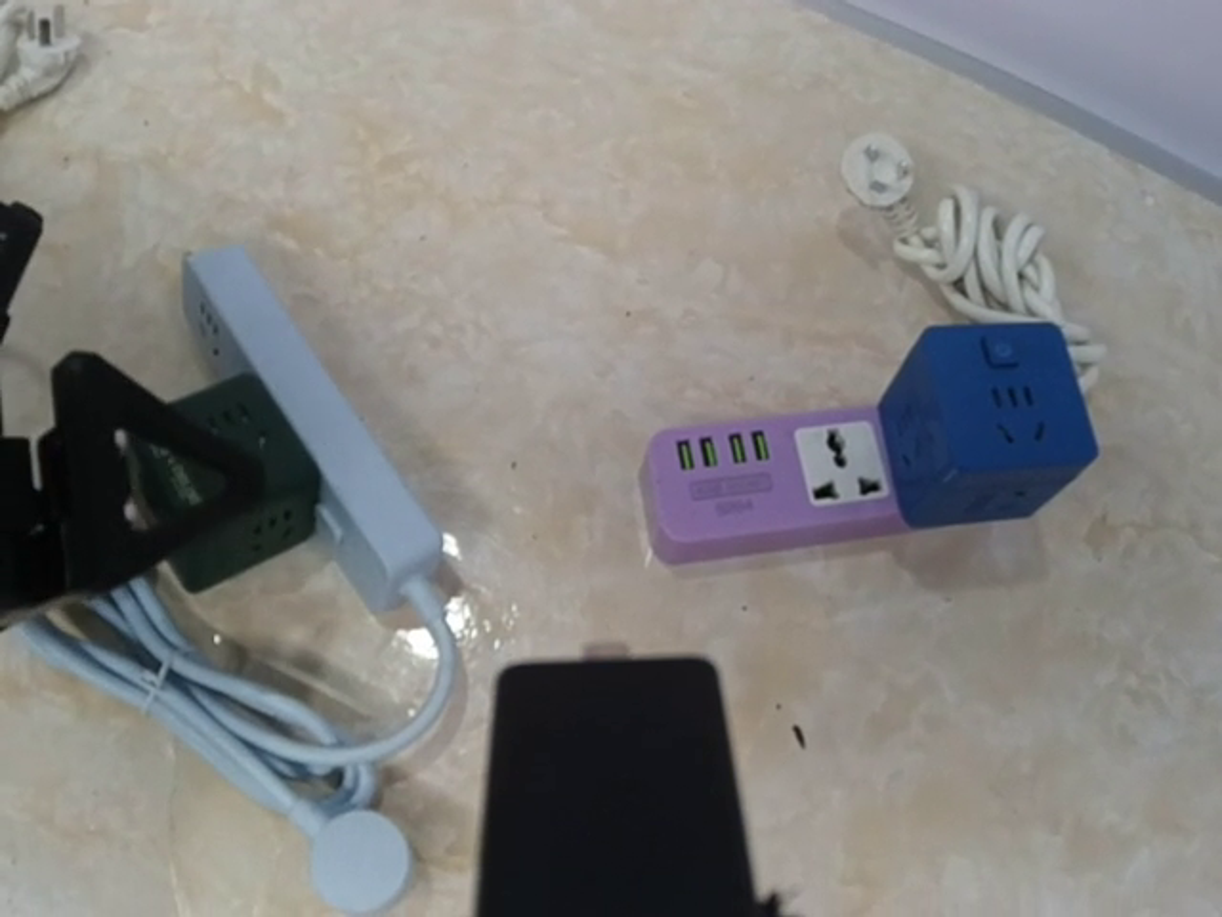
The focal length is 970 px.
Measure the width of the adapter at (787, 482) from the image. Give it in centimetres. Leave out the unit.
5.3
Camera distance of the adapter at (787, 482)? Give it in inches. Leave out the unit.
15.1
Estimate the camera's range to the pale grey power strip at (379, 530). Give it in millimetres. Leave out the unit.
351
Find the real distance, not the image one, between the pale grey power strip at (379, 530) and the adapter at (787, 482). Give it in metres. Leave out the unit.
0.160
